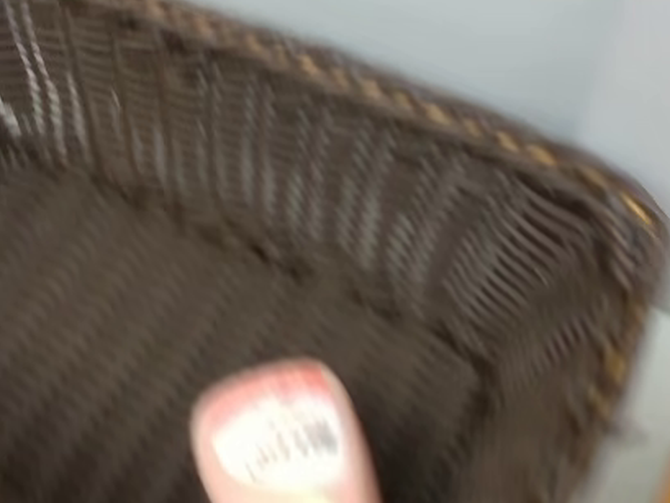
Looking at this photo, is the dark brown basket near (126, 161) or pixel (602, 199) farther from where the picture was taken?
the dark brown basket near (126, 161)
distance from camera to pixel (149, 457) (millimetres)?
371 mm
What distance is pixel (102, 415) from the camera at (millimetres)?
379 mm
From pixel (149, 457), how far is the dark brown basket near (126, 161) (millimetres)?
125 mm
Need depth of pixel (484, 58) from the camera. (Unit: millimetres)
358 mm
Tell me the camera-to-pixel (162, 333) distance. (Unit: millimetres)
396 mm
